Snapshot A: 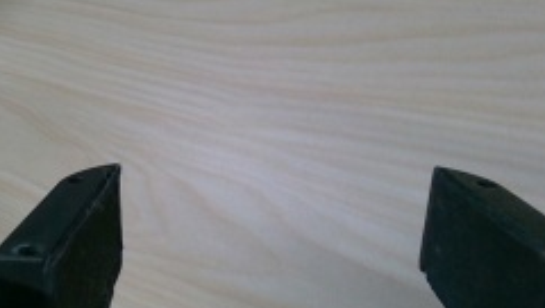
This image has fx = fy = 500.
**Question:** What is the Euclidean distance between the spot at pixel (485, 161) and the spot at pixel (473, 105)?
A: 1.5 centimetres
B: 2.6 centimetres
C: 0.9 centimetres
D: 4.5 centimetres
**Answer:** B: 2.6 centimetres

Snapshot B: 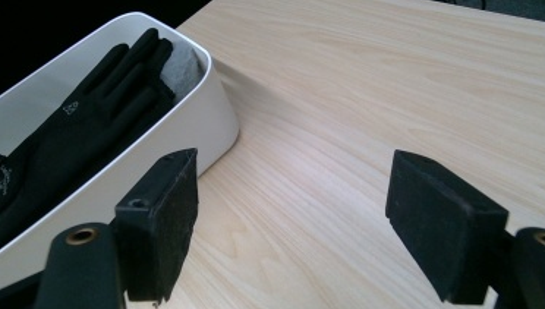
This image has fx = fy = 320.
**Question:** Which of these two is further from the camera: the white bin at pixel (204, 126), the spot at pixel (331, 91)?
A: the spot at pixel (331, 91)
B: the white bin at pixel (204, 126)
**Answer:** A: the spot at pixel (331, 91)

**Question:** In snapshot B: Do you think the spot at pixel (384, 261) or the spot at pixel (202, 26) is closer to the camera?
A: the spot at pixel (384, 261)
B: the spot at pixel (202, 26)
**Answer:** A: the spot at pixel (384, 261)

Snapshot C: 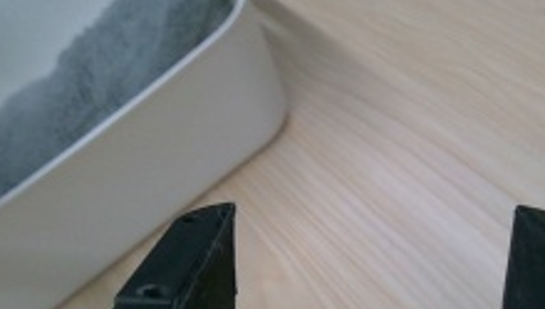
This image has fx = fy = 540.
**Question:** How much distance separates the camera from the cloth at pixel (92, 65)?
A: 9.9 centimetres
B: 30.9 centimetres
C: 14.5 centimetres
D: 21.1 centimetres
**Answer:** B: 30.9 centimetres

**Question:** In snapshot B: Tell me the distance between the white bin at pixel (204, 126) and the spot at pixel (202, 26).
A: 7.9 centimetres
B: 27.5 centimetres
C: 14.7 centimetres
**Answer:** B: 27.5 centimetres

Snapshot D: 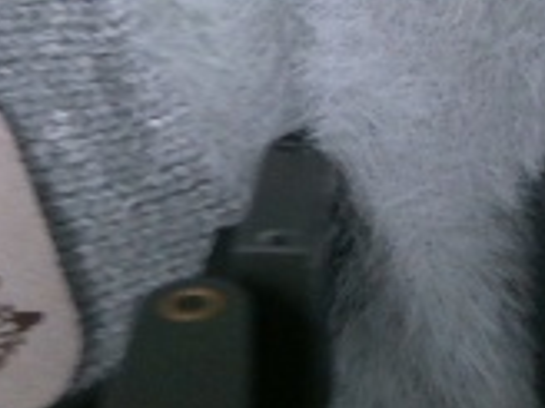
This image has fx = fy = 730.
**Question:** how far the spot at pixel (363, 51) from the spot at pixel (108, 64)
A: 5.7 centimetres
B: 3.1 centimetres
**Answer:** B: 3.1 centimetres

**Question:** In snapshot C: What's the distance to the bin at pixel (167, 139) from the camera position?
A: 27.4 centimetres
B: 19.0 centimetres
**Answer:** A: 27.4 centimetres

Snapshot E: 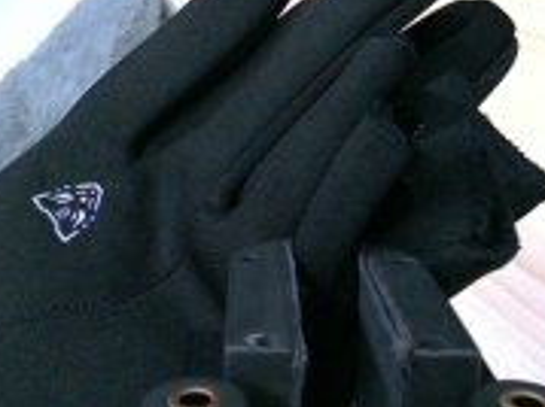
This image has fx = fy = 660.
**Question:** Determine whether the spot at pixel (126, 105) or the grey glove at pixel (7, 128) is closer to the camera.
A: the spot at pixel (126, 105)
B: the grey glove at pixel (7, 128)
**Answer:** A: the spot at pixel (126, 105)

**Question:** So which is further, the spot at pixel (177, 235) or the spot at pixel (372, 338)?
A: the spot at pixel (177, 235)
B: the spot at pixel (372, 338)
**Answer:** A: the spot at pixel (177, 235)

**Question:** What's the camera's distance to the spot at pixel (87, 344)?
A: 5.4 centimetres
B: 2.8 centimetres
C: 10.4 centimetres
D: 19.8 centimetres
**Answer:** C: 10.4 centimetres

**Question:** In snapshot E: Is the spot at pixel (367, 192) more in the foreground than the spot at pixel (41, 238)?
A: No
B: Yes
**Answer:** B: Yes

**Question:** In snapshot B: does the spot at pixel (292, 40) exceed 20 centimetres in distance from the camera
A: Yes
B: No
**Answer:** A: Yes

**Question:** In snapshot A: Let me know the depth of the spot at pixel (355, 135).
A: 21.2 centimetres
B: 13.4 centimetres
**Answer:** A: 21.2 centimetres

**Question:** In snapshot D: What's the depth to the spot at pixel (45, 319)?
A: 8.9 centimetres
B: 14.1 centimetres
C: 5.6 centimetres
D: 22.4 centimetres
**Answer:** A: 8.9 centimetres

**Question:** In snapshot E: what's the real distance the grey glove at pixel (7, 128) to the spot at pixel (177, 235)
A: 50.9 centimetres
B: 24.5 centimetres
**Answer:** B: 24.5 centimetres

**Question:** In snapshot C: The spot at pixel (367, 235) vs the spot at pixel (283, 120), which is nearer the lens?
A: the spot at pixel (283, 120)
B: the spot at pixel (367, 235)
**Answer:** B: the spot at pixel (367, 235)

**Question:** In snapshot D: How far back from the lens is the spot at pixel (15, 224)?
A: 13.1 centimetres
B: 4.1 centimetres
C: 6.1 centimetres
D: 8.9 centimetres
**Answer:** D: 8.9 centimetres

